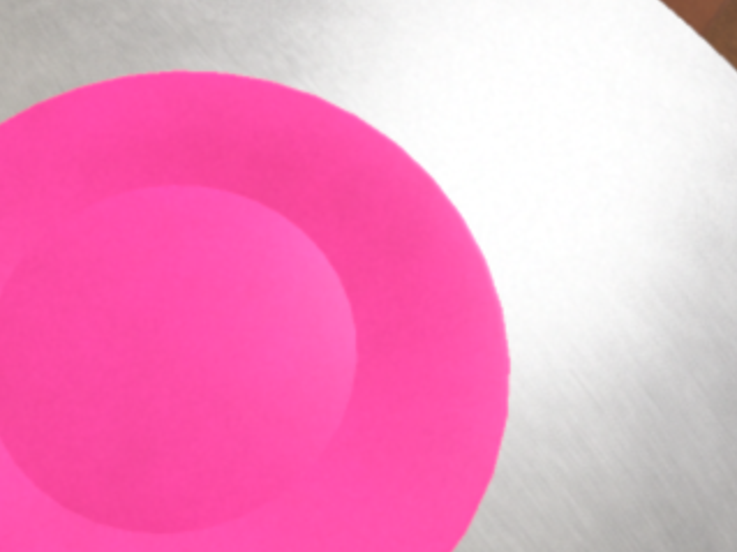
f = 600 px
(1) the depth at the point at (280, 125)? Use millimeters. A rough figure will do.
Solution: 240 mm
(2) Under 110 mm from the camera, the point at (190, 294)? (Y/N)
Solution: N
(3) Tell me the distance between the camera and the plate @ (179, 379). Use millimeters. A rough figure will do.
Solution: 189 mm
(4) How far does the camera sit from the point at (423, 84)? Use millimeters. A rough figure will do.
Solution: 298 mm
(5) Verify: the point at (343, 377) has smaller depth from the camera than the point at (571, 276). (Y/N)
Solution: Y
(6) Which of these is closer to the viewer: the point at (292, 218) or the point at (664, 151)?
Solution: The point at (292, 218)
(7) Tell me how far it is between the point at (190, 294) and the plate @ (179, 379). Use millimeters. A rough figure will do.
Solution: 33 mm
